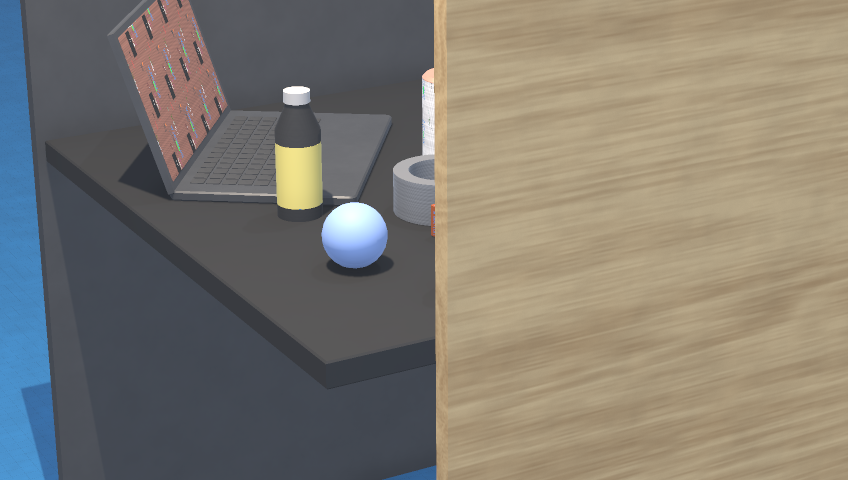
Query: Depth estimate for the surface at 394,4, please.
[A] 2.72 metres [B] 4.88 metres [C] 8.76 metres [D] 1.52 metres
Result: [A]
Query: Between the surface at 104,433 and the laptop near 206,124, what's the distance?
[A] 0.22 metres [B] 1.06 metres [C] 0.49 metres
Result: [C]
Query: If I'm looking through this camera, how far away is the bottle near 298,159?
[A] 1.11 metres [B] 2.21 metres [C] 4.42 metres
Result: [B]
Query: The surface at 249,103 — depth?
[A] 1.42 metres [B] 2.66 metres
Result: [B]
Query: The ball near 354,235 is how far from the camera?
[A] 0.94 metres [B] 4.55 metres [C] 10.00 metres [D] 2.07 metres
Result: [D]
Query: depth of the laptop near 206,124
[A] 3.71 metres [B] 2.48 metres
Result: [B]
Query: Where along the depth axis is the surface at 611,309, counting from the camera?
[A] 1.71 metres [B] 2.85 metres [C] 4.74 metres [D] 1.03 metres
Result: [A]
